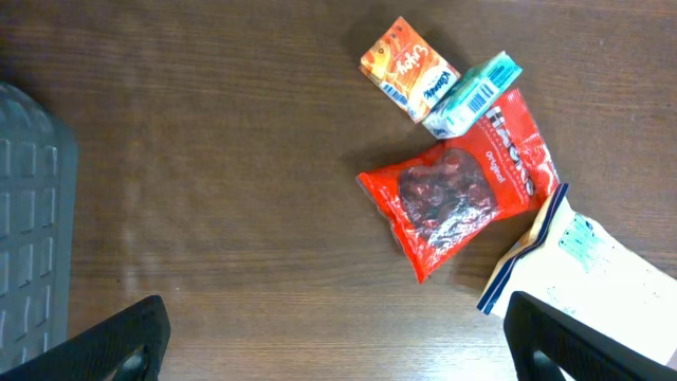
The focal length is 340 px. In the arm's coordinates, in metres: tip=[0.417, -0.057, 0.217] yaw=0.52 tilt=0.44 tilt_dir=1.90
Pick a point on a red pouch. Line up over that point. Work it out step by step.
Red pouch: at (480, 179)
Spot straight below the gripper: (315, 222)
Error right in the picture ≈ 0.140 m
Error up in the picture ≈ 0.042 m
Picture right, in the arm's axes = (cos(yaw), sin(yaw)) = (cos(0.52), sin(0.52)) = (0.868, 0.497)
Picture up, in the arm's axes = (-sin(yaw), cos(yaw)) = (-0.497, 0.868)
Move = error right · picture right + error up · picture up = 0.140 · (0.868, 0.497) + 0.042 · (-0.497, 0.868) = (0.101, 0.106) m
Goal = tip + move = (0.417, -0.057) + (0.101, 0.106) = (0.518, 0.049) m
Distance to move = √(0.101² + 0.106²) = 0.146 m
Lined up already (within 0.02 m)? 0.146 ≥ 0.02, so no
